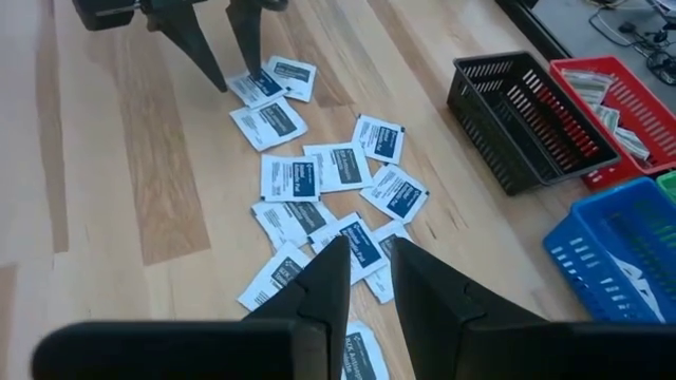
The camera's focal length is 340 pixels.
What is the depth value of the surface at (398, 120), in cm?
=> 36.5
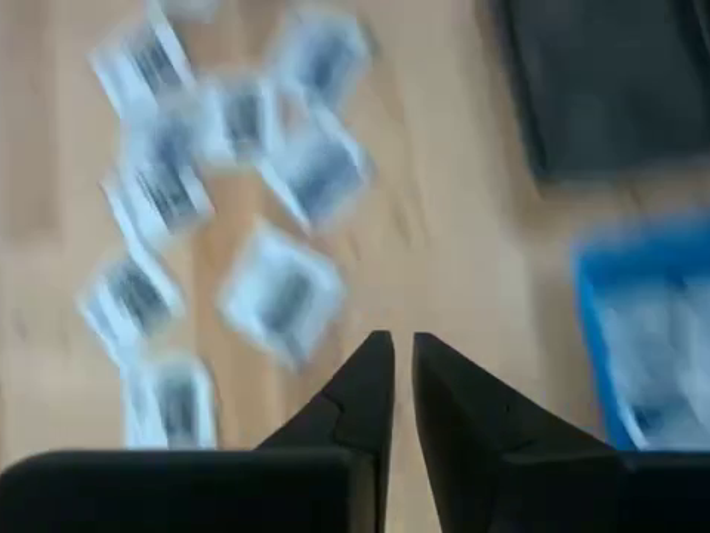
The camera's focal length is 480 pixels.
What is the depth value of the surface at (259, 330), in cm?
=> 25.3
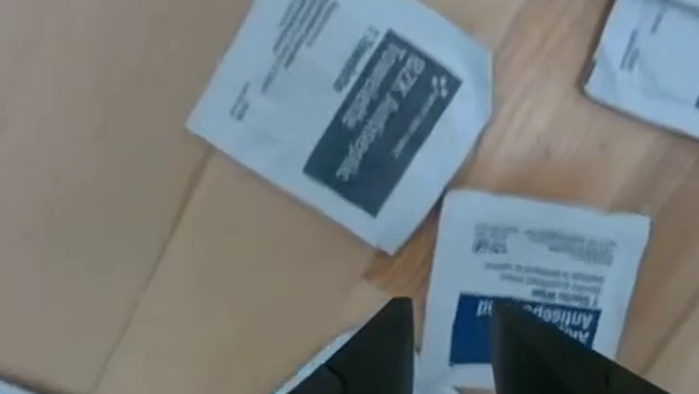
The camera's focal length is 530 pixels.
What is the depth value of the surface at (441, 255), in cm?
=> 12.3
